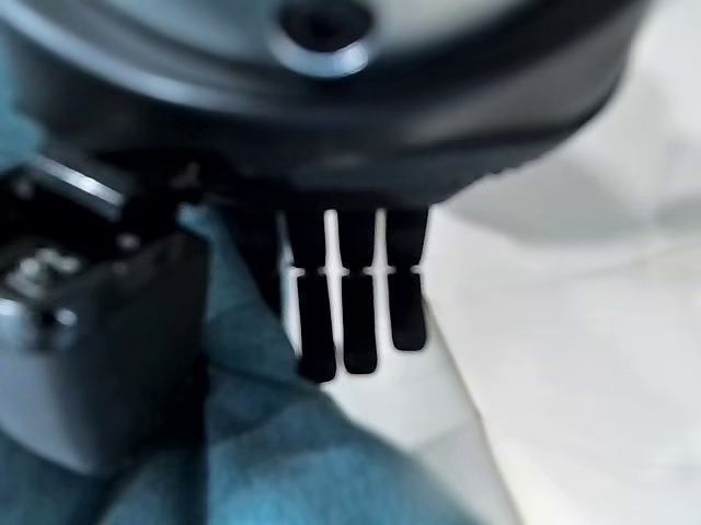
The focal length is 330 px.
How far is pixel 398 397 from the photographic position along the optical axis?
1.583 ft

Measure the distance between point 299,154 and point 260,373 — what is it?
6.6 centimetres

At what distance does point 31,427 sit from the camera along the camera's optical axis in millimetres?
68

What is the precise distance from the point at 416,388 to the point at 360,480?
1.456 feet

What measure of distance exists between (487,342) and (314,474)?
0.426 meters

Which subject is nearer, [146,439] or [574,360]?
[146,439]

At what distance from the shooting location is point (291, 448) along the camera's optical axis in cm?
7.8

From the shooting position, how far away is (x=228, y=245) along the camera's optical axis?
93mm

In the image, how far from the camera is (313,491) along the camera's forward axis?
0.067m

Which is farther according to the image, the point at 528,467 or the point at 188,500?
the point at 528,467

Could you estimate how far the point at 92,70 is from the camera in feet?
0.135

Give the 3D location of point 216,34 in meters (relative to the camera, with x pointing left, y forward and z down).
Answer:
(0.017, 0.043, -0.031)

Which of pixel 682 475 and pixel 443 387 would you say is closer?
pixel 682 475

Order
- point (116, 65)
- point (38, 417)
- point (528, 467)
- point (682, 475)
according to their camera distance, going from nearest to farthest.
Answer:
point (116, 65), point (38, 417), point (682, 475), point (528, 467)

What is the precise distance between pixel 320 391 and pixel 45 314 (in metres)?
0.066

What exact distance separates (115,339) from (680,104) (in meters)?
0.338

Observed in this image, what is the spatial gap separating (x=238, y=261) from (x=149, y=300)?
2.9 cm

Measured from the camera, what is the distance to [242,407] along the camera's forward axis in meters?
0.087

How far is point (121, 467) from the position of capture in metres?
0.079

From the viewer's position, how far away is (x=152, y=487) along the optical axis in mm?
79

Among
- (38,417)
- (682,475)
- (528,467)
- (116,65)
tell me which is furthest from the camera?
(528,467)

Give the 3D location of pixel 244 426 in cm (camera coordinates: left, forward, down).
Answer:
(2.7, 8.3, 3.8)

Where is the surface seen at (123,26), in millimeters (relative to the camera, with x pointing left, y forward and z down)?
(28, 40, -30)
